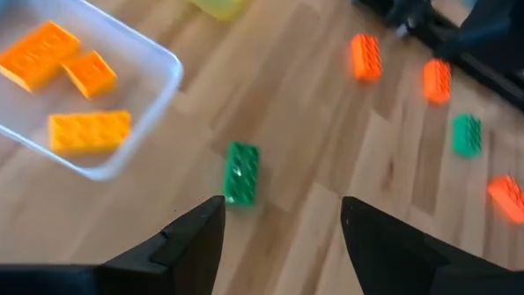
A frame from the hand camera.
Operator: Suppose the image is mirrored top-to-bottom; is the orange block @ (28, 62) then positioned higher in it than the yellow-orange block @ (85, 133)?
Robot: no
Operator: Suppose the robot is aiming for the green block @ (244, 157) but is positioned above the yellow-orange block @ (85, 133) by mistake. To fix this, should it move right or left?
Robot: right
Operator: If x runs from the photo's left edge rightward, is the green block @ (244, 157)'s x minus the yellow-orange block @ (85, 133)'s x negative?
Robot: no
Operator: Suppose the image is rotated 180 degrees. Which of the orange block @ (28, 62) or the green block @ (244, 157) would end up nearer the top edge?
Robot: the green block
